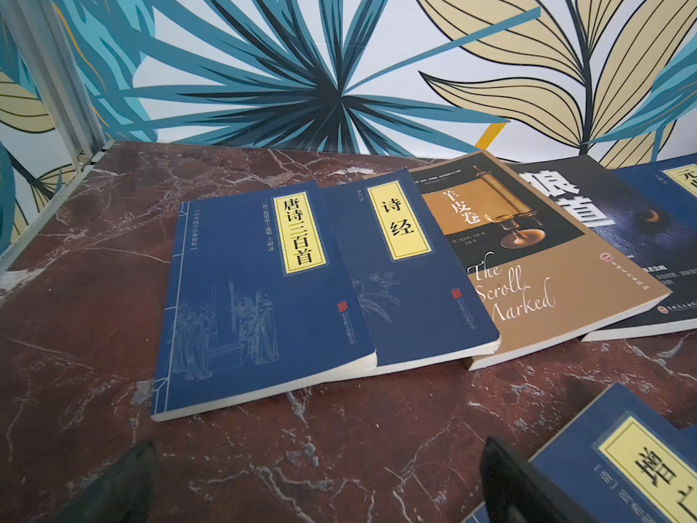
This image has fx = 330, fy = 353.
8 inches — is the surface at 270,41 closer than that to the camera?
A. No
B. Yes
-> A
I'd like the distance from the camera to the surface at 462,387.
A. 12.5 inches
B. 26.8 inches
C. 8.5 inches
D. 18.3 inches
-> C
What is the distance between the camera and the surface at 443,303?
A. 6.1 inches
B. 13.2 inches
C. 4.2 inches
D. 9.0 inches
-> D
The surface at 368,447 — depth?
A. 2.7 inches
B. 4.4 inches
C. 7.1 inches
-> C
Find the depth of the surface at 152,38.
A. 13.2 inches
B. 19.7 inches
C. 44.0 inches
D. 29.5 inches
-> A
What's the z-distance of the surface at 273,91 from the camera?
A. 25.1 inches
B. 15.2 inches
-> B
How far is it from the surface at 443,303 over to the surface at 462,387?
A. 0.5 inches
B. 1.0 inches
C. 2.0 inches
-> C
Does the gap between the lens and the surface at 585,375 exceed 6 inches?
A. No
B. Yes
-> B
